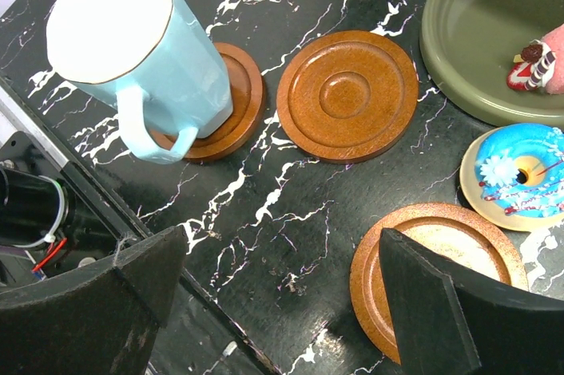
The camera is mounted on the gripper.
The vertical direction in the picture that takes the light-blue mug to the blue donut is down.
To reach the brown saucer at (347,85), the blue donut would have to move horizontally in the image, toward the left.
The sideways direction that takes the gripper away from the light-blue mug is right.
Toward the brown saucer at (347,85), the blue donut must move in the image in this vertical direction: up.
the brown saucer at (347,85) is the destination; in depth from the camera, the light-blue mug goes farther
